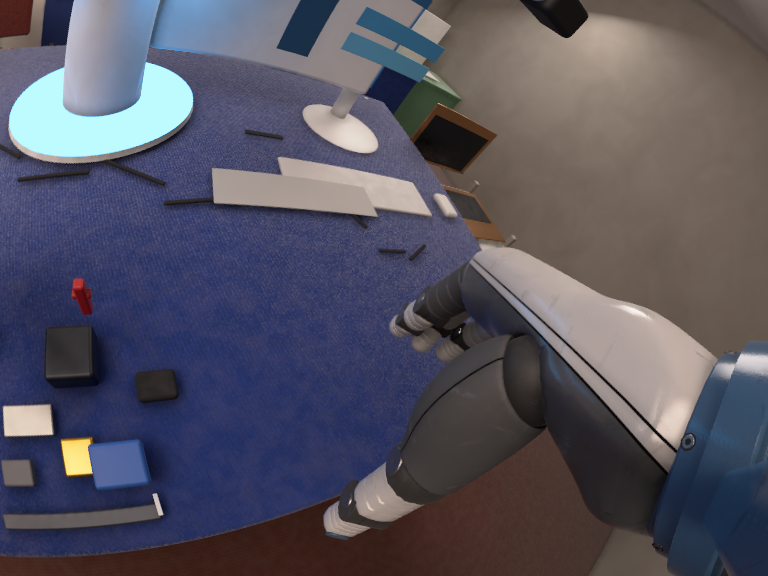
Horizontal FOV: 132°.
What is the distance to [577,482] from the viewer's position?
0.230ft

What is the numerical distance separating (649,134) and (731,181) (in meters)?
0.752

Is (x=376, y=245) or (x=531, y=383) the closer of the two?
(x=531, y=383)

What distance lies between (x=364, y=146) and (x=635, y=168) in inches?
85.91

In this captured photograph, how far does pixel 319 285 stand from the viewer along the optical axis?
73.9 cm

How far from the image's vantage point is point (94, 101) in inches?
20.90

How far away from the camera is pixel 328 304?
72.3 centimetres

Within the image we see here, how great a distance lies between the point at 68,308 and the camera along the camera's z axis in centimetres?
39.3

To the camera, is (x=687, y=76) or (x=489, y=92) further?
(x=489, y=92)

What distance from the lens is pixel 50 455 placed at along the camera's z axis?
26.6cm

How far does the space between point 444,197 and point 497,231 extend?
0.589 meters

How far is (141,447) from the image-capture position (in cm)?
33.3

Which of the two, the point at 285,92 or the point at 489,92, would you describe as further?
the point at 489,92

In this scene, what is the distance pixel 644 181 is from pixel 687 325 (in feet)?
3.684

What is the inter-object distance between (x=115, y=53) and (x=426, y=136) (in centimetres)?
139.0

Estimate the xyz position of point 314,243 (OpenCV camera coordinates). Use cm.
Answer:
(-17.1, -10.9, 80.2)

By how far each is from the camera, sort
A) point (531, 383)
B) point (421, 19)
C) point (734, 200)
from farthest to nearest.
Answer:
point (421, 19) → point (734, 200) → point (531, 383)

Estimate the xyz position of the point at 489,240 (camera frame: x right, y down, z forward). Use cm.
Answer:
(53.5, -24.1, 162.1)

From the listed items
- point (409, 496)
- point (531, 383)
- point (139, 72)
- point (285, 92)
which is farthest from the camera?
point (285, 92)

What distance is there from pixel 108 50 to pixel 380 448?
1.103 metres

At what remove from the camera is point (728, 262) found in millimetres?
1422

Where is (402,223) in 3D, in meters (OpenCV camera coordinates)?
(0.060, -0.208, 1.060)

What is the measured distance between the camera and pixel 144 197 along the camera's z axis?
1.945 ft
